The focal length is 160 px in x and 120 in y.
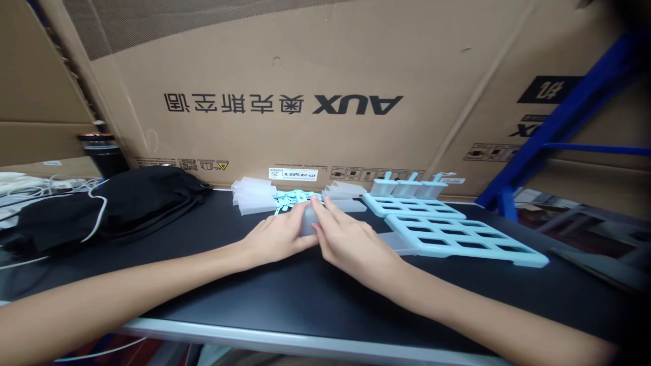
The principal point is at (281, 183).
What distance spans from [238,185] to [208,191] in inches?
4.04

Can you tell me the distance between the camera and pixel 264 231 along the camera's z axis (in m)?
0.245

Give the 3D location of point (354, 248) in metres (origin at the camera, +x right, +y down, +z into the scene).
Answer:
(0.083, 0.097, 0.182)

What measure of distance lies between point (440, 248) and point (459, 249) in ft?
0.108

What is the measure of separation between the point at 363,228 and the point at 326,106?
36.2 cm

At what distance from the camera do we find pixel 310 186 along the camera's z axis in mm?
502

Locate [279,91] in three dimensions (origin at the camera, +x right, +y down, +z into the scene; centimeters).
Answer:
(-1.1, -78.2, 103.5)

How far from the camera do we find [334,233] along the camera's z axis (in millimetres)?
194

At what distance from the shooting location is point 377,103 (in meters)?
0.369

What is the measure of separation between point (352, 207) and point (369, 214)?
0.155 feet

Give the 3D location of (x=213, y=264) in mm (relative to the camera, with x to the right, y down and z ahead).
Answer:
(-83, 134, 201)

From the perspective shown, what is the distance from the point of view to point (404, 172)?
45.1 cm

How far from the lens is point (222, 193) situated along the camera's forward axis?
0.507m

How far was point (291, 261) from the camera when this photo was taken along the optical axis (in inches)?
9.73

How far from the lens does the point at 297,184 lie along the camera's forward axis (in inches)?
19.83

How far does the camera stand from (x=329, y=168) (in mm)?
463

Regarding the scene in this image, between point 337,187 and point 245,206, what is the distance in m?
0.265

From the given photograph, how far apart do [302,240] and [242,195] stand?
233mm
